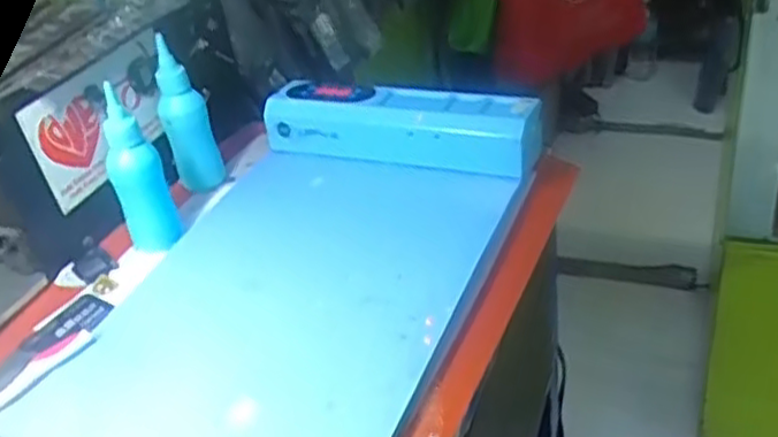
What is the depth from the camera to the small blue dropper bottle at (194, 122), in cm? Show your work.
Edges: (159, 33), (206, 191)
Real span parallel to the image plane ≈ 12.4 cm
Span in pixels = √((206 − 159)² + (191 − 33)²) = 165 px
Focal length ≈ 780 px
Depth = focal length × real span / span in pixels = 780 × 12.4 / 165 = 58.6 cm
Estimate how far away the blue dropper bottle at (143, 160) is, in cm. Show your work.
Edges: (104, 81), (162, 251)
Real span parallel to the image plane ≈ 12.1 cm
Span in pixels = √((162 − 104)² + (251 − 81)²) = 180 px
Depth = focal length × real span / span in pixels = 780 × 12.1 / 180 = 52.4 cm
